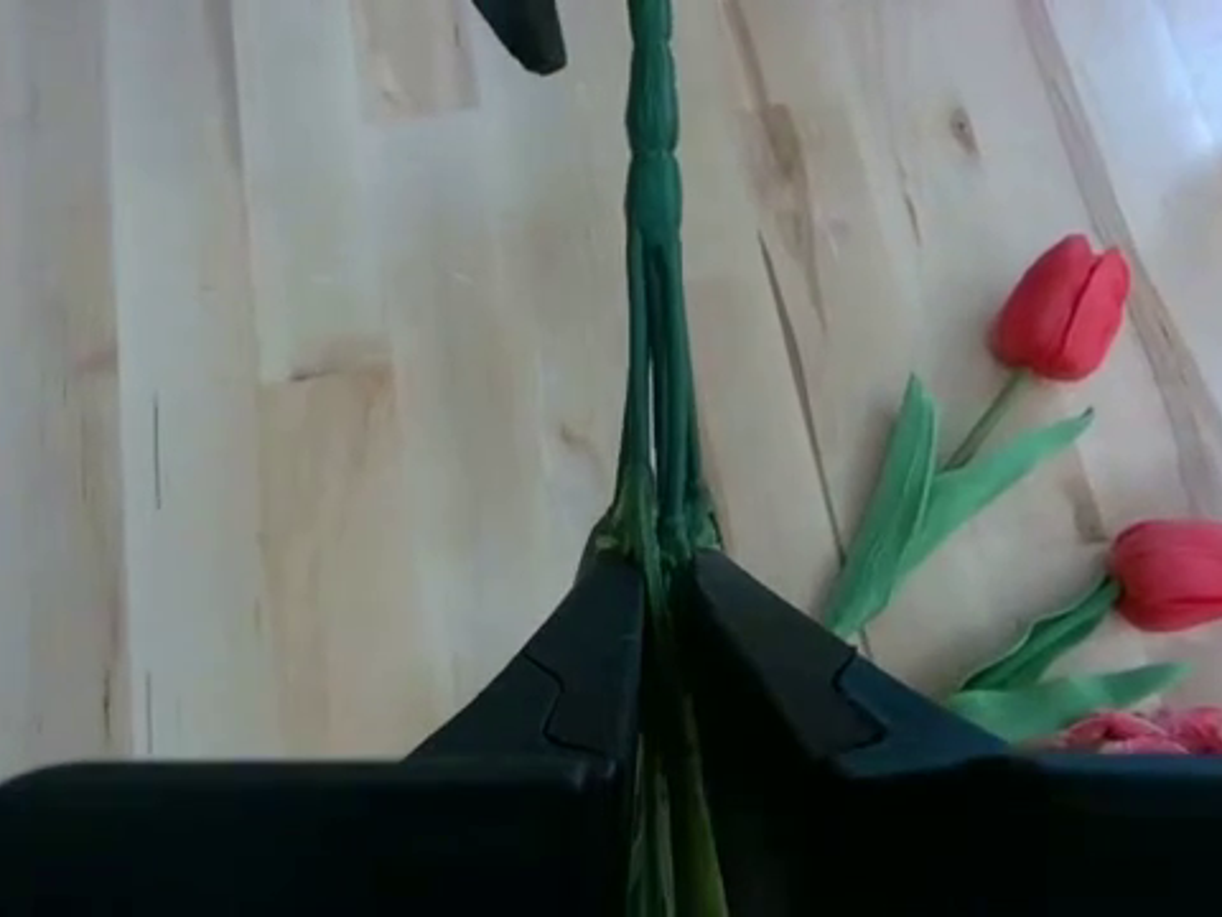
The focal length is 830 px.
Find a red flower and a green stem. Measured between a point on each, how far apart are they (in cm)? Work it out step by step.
Red flower: at (1202, 571), depth ≈ 22.9 cm
Green stem: at (1011, 390), depth ≈ 27.3 cm
Offset across the image ≈ 6.2 cm
Depth offset = 27.3 - 22.9 = 4.4 cm
Straight-line distance = √(offset across the image² + depth offset²) = √(6.2² + 4.4²) = 7.6 cm
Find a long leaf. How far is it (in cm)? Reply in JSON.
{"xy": [1022, 714], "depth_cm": 22.4}
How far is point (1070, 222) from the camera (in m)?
0.292
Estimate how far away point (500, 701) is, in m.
0.066
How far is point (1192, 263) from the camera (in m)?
0.288
